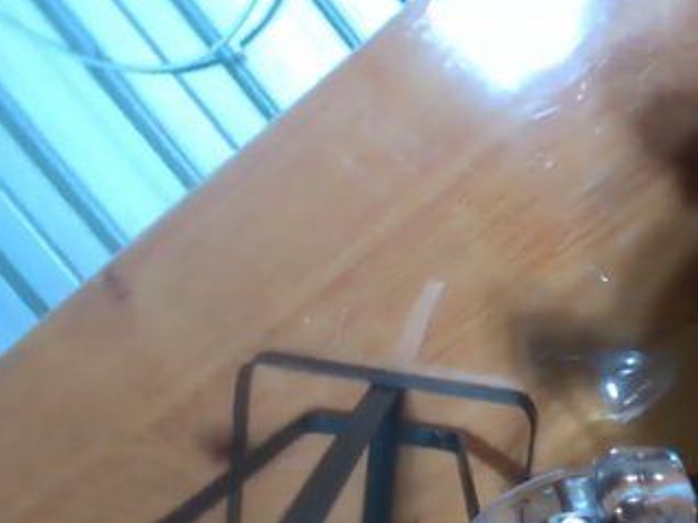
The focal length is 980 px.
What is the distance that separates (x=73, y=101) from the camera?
42.4 centimetres

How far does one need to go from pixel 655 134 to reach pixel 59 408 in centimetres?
27.9

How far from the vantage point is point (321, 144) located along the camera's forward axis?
39.9 centimetres

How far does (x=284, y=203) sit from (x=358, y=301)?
5.0cm

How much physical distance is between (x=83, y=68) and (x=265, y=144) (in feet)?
0.266

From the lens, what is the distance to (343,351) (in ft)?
1.356

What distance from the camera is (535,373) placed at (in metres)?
0.396

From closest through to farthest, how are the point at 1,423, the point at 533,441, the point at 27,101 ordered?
the point at 533,441 → the point at 27,101 → the point at 1,423

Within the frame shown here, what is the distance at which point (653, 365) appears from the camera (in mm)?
384

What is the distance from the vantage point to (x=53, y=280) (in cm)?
44.3

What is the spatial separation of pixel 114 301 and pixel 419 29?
0.567 ft

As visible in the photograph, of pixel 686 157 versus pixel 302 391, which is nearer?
pixel 686 157

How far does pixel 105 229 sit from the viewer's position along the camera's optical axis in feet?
1.418

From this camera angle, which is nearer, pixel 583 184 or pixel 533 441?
pixel 583 184

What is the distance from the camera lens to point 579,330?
38.8cm

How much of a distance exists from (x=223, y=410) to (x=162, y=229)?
81mm

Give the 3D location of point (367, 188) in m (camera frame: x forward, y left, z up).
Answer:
(0.398, -0.008, 0.029)

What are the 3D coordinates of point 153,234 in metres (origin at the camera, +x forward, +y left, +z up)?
(0.424, 0.080, 0.011)

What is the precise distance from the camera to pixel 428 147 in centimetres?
38.9

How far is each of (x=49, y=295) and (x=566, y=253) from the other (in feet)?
0.731

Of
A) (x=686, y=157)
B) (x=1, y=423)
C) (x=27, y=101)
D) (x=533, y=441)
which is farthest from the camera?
(x=1, y=423)

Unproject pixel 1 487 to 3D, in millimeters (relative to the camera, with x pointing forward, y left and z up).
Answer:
(463, 154, -101)
